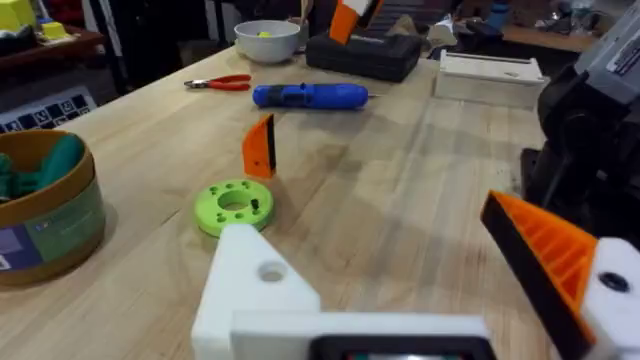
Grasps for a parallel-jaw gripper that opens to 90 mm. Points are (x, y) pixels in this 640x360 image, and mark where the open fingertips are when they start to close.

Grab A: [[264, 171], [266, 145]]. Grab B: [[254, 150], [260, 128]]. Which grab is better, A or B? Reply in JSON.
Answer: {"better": "B", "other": "misses"}

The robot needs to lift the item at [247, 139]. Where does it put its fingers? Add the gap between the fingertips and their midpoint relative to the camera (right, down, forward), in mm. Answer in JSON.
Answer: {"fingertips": [[239, 138], [279, 141]], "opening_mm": 51, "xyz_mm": [-73, -56, 462]}

